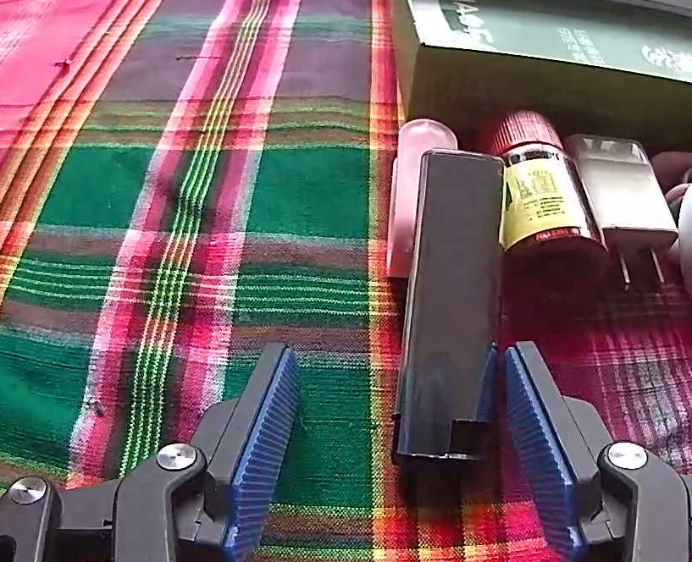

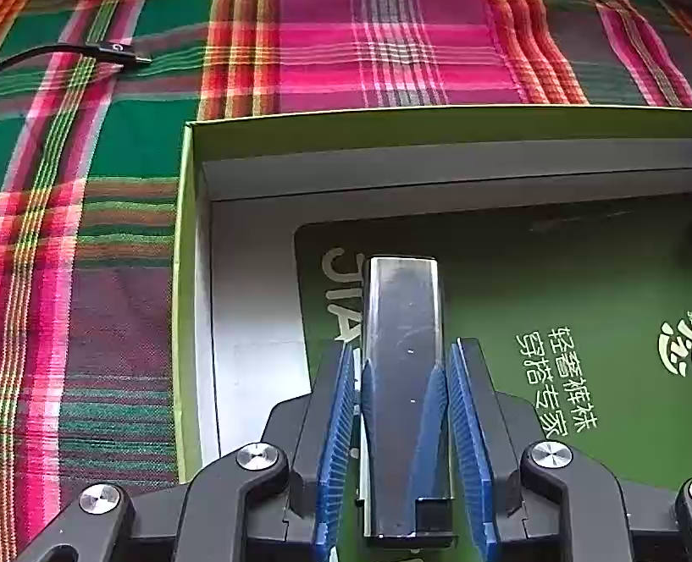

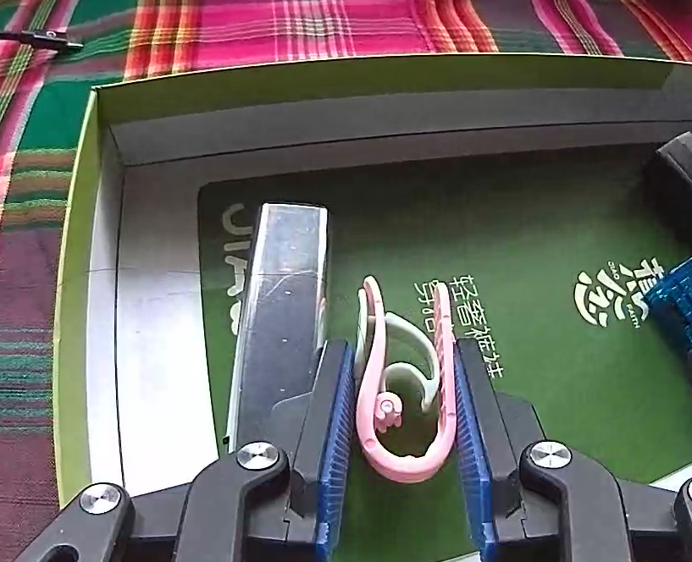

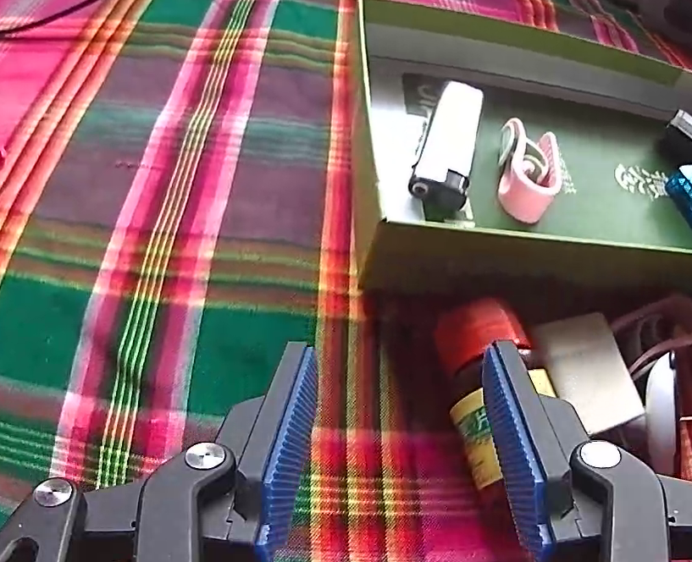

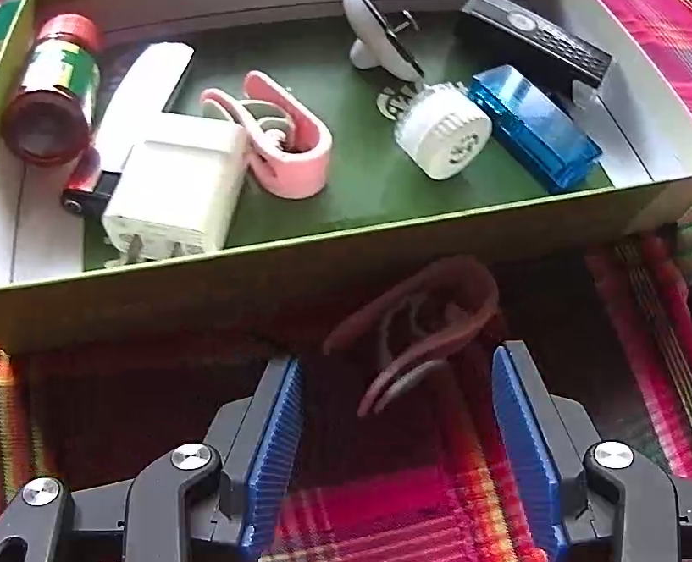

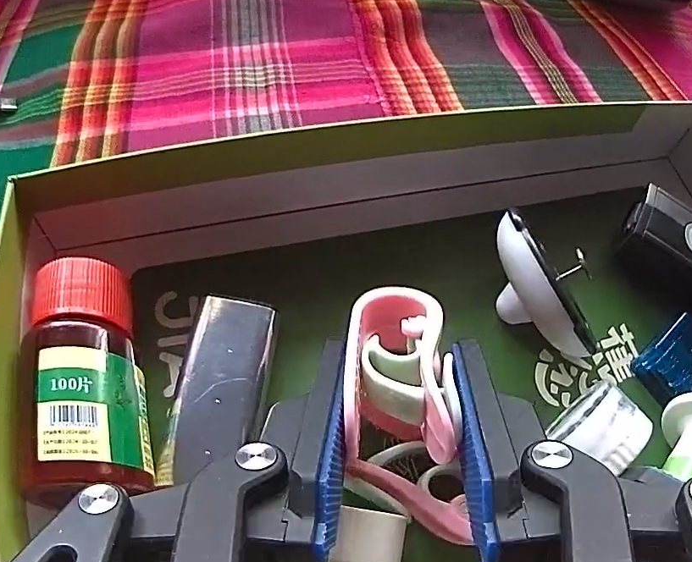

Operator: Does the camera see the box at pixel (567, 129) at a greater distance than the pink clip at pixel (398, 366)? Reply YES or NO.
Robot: YES
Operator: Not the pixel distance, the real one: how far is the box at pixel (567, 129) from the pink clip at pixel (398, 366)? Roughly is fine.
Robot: It's about 10 centimetres.
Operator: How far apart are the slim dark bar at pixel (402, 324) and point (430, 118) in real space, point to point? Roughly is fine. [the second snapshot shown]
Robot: Best guess: 6 centimetres.
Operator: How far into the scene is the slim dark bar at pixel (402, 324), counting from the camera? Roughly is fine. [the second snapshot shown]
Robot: Roughly 13 centimetres.
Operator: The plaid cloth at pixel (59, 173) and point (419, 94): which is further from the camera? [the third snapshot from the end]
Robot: Probably point (419, 94).
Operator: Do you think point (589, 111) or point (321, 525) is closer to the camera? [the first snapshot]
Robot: That's point (321, 525).
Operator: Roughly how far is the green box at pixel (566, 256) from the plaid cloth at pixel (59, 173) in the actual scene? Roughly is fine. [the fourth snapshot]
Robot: Best guess: 19 centimetres.
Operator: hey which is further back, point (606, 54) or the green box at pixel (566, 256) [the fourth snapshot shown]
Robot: Point (606, 54) is the more distant one.
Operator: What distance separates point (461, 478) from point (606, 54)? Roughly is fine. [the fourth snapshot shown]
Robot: Straight line: 24 centimetres.
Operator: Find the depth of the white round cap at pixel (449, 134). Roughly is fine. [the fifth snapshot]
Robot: 15 centimetres.
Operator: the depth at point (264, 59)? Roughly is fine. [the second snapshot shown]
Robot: Roughly 19 centimetres from the viewpoint.
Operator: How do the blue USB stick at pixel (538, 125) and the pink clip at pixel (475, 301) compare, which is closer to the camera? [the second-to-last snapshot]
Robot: The pink clip, I think.
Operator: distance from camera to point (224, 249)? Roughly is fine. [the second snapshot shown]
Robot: Depth: 15 centimetres.
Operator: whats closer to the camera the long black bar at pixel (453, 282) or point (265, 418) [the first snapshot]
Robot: The nearer one is point (265, 418).
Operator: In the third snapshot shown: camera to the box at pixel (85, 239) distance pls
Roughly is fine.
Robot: That's 12 centimetres.
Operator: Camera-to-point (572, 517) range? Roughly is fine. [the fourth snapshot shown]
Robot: Depth: 7 centimetres.
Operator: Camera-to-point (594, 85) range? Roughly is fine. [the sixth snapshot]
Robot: About 22 centimetres.
